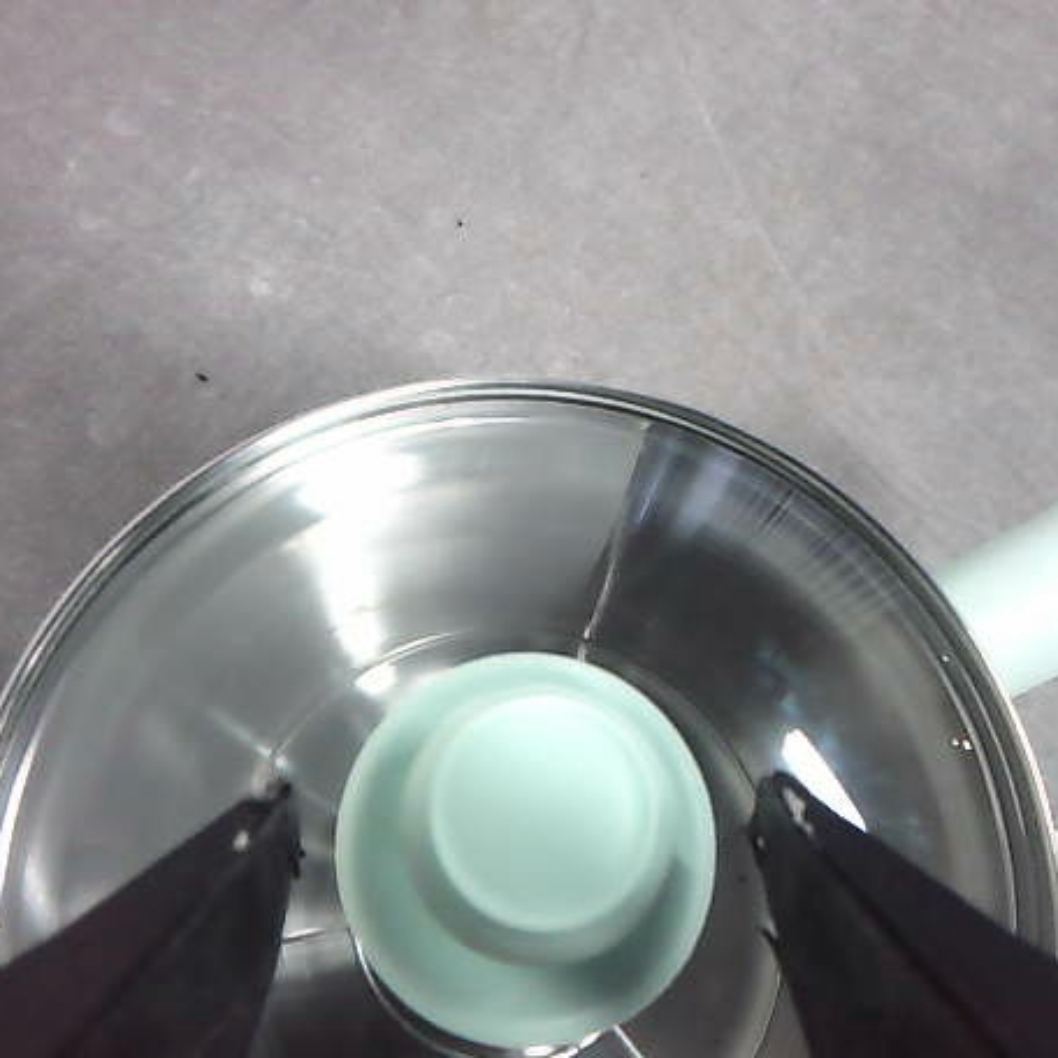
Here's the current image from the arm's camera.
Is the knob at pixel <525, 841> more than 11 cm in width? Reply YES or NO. NO
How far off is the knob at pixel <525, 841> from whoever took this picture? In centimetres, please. 11.5 cm
